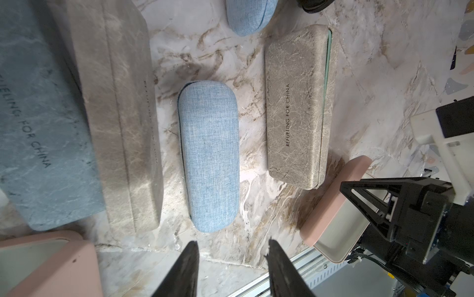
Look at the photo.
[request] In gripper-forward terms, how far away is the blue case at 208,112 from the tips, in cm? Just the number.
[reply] 9.3
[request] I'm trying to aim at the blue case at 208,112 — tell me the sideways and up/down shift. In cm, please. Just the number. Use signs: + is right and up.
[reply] -2.4, 5.0
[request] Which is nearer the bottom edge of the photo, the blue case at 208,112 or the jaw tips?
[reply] the jaw tips
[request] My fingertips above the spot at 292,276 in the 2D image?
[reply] yes
